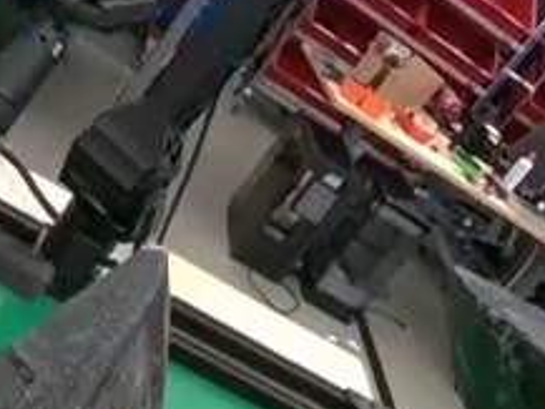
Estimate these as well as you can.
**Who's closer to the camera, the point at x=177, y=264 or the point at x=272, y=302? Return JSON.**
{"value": "point at x=177, y=264"}

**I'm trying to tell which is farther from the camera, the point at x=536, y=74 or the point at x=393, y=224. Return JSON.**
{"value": "point at x=536, y=74"}

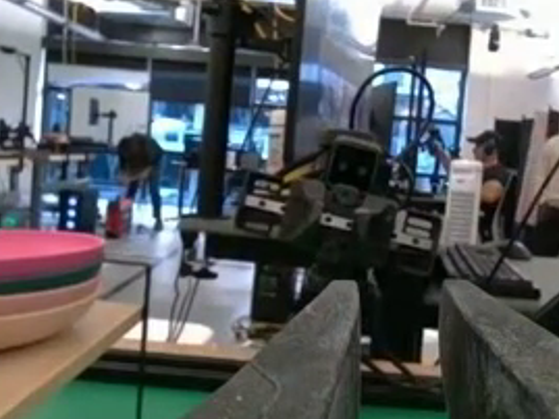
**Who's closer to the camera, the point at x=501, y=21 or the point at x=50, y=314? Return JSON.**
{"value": "point at x=50, y=314"}

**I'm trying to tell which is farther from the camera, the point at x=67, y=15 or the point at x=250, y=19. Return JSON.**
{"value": "point at x=67, y=15"}

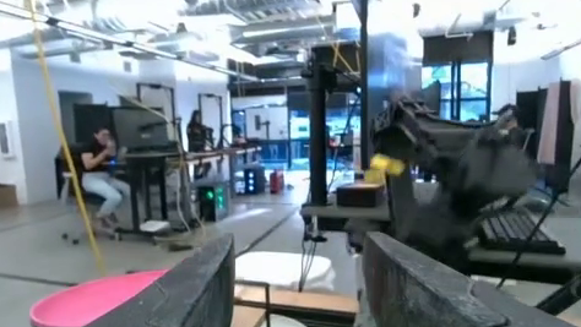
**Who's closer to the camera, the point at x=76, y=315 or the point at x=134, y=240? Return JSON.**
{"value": "point at x=76, y=315"}

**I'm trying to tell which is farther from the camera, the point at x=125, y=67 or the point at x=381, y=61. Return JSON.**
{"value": "point at x=125, y=67"}

